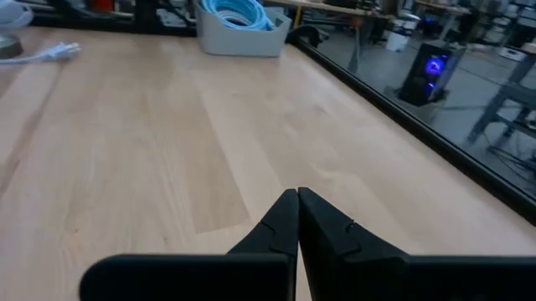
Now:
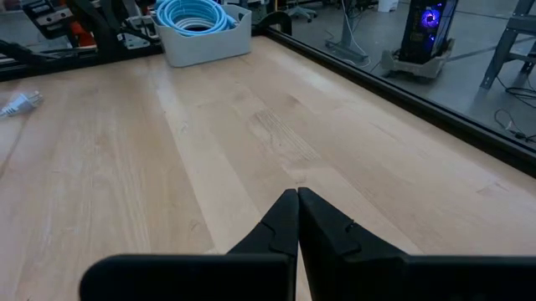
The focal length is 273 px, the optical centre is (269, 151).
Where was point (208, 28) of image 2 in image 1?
[245, 24]
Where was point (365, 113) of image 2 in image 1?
[385, 135]
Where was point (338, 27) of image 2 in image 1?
[347, 54]
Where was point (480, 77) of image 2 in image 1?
[467, 130]
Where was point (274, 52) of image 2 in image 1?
[302, 62]
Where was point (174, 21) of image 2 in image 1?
[217, 10]
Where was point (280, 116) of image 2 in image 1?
[309, 121]
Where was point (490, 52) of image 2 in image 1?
[479, 110]
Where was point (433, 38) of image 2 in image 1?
[432, 85]
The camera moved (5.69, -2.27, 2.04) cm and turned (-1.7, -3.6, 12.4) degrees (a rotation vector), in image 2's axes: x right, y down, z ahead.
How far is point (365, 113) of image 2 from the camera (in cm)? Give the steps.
Same point in image 1: (385, 135)
Lens distortion: small
Without the rotation = (385, 135) rotated by (1.7, 3.6, -12.4) degrees = (399, 99)
Shift in x = 399 − 365 = 34 px
Pixels from centre = 399 − 269 = 130 px
Depth = (focal length × move right − pixels from centre × move ahead) ÷ shift = (273 × 5.69 − 130 × 2.04) ÷ 34 = (1553.37 − 265.2) ÷ 34 = 1288.17 ÷ 34 = 37.9 cm
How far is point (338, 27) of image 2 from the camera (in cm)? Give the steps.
Same point in image 1: (347, 54)
Lens distortion: small
Without the rotation = (347, 54) rotated by (1.7, 3.6, -12.4) degrees = (342, 26)
Shift in x = 342 − 338 = 4 px, too small to triangulate
Depth by eye ≈ 375.8 cm
